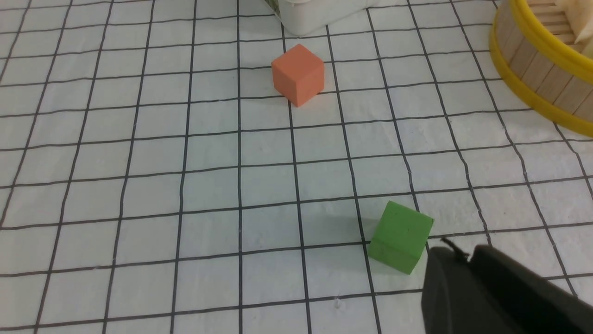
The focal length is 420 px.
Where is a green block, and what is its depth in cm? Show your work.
Position in the image: (400, 236)
Endpoints: (388, 265), (412, 209)
Apparent size = √((412 − 388)² + (265 − 209)²) = 61 px
Actual size ≈ 4.6 cm
Distance from the camera = focal length × actual size / apparent size = 420 × 4.6 / 61 = 31.7 cm
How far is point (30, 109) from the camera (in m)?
0.401
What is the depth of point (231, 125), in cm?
38.7
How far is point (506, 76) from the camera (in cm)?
40.8
